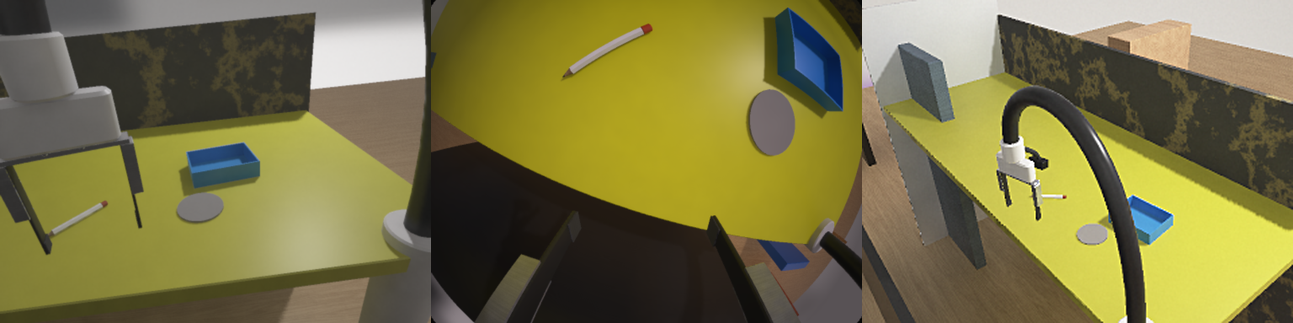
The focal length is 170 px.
depth check: the tray located at (x=797, y=76) vs the spot at (x=517, y=124), which is farther
The more distant is the spot at (x=517, y=124).
How far does the spot at (x=509, y=145) lie from the point of view of this shot?
It's roughly 187 mm from the lens.
Which one is deeper in the image, the spot at (x=479, y=224) or the coaster located at (x=771, y=122)?
The farther one is the spot at (x=479, y=224).
